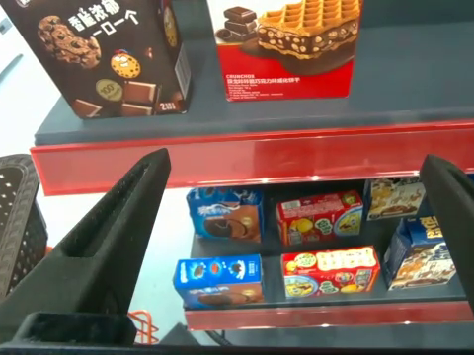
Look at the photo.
Input: How much distance separates the camera from the cookie box at (339, 270)?
1: 429 mm
2: 220 mm
Output: 1
Input: Longest visible extent of the cookie box at (339, 270)?
1: 23 mm
2: 128 mm
3: 72 mm
4: 41 mm
Output: 2
Input: How far does the cookie box at (339, 270) sit from the waffle box at (106, 42)?
1: 367 mm
2: 189 mm
3: 711 mm
Output: 1
